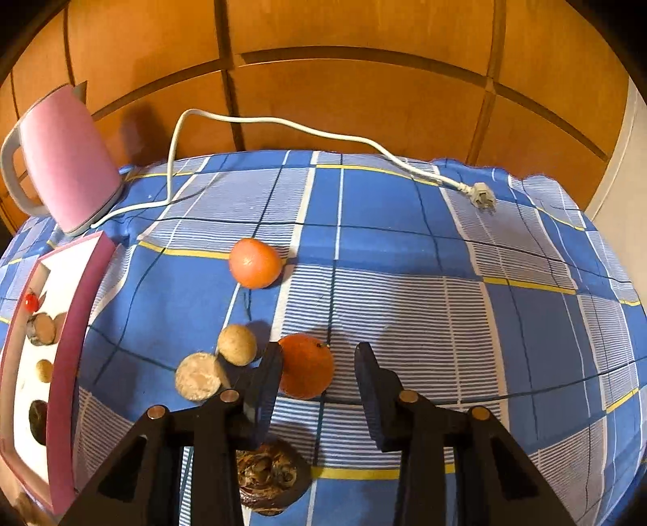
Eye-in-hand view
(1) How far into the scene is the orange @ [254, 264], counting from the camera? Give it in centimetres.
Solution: about 17.0 cm
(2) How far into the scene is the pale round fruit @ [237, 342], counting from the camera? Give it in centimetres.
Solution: about 14.5 cm
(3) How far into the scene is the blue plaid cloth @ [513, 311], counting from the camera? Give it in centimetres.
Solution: about 17.3 cm
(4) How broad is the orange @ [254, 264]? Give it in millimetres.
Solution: about 40 mm
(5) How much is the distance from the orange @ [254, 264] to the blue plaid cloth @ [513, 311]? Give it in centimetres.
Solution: about 22.3 cm
